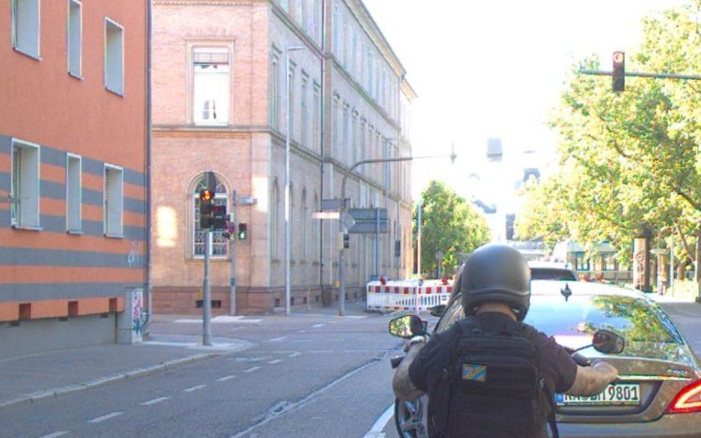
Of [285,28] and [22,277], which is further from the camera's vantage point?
[285,28]

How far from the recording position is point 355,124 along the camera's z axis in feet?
232

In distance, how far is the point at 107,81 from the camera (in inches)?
1155

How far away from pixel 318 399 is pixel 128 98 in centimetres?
1399

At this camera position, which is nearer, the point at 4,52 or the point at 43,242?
the point at 4,52

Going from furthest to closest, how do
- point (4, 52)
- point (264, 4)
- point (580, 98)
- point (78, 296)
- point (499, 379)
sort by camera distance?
point (580, 98)
point (264, 4)
point (78, 296)
point (4, 52)
point (499, 379)

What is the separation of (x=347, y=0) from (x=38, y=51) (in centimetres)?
4144

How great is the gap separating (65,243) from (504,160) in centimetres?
2729

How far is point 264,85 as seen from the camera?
49.2 m

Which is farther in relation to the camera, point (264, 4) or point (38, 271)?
point (264, 4)

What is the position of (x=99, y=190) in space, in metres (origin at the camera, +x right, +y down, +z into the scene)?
(-4.78, -0.52, 28.76)

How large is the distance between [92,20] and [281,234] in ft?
78.4

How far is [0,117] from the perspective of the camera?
23.7 m

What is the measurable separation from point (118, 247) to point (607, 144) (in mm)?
49135

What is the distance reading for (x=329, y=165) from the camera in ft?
202

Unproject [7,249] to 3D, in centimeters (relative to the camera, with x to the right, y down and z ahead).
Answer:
(-538, 48, 2388)

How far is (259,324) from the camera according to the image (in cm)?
4081

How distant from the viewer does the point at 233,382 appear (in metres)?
20.9

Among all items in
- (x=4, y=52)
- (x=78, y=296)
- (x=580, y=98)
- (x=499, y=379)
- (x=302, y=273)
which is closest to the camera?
(x=499, y=379)

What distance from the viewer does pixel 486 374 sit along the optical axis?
4780mm

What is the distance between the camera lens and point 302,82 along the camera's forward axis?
5613cm

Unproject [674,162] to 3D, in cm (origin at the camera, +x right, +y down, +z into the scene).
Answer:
(1565, -264, 6849)

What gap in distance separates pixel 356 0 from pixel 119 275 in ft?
128
